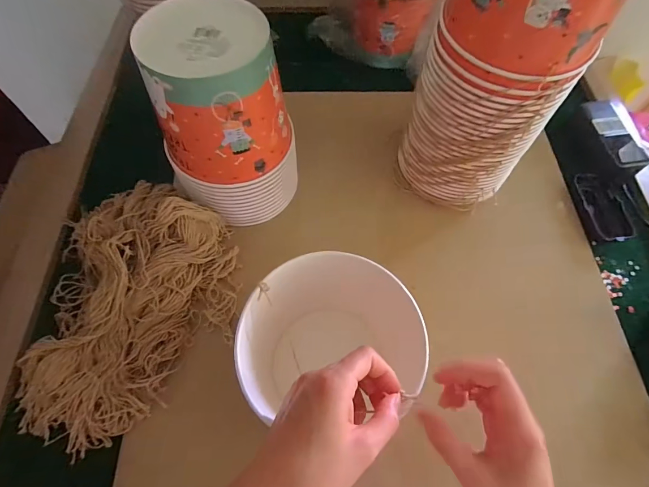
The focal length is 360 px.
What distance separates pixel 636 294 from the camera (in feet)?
1.567

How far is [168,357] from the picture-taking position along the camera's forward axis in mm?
409

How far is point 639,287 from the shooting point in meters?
0.481

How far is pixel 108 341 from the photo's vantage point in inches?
15.43

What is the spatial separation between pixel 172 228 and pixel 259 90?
191mm

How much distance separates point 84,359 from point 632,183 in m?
0.775

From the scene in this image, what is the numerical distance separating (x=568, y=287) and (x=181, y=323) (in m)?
0.487

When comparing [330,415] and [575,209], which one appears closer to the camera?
[330,415]

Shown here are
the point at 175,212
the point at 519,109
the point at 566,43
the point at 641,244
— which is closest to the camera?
the point at 566,43

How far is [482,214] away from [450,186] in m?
0.062

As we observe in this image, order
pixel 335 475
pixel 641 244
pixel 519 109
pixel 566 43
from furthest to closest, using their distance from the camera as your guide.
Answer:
pixel 641 244 → pixel 519 109 → pixel 566 43 → pixel 335 475

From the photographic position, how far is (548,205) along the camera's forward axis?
524 millimetres

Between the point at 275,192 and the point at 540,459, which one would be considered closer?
the point at 540,459

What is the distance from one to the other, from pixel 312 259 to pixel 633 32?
55.17 inches

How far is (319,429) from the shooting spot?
216mm

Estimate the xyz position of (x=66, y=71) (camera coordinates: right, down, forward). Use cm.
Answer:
(-66.6, -44.2, 94.1)

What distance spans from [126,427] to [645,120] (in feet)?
4.031

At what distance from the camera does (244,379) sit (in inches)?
11.35

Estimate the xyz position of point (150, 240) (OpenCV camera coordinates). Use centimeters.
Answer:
(-21.0, -0.3, 43.3)

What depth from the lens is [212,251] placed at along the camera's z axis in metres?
0.452

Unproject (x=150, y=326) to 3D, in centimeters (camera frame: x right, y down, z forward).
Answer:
(-20.1, 9.6, 40.9)

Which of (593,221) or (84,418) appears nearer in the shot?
(84,418)

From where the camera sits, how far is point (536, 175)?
537 millimetres
